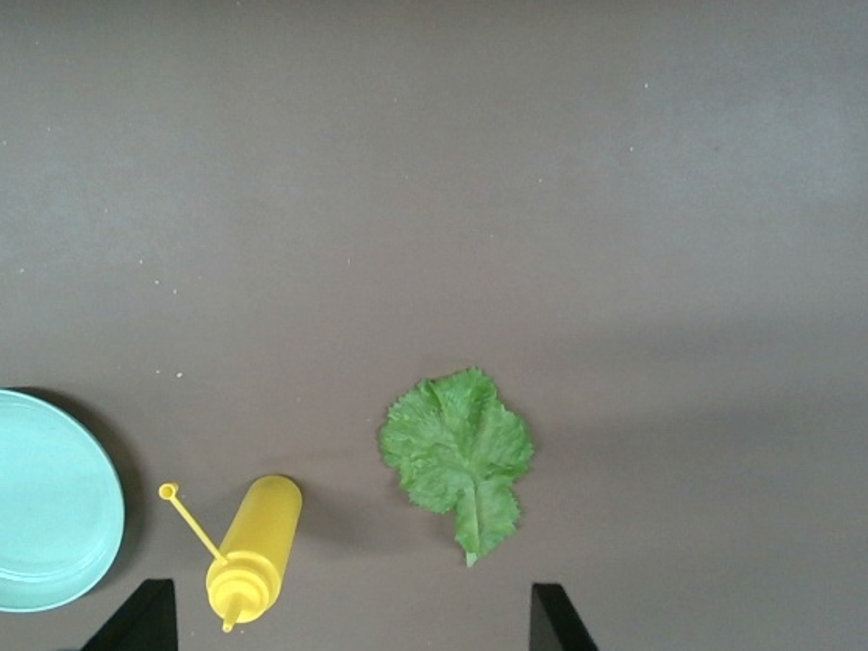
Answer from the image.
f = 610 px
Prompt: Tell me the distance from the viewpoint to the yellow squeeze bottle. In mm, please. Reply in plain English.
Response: Around 372 millimeters.

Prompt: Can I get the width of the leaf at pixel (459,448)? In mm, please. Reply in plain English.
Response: Maybe 113 millimeters.

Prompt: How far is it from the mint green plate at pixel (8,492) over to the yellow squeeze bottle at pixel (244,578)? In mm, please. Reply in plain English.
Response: Roughly 283 millimeters.

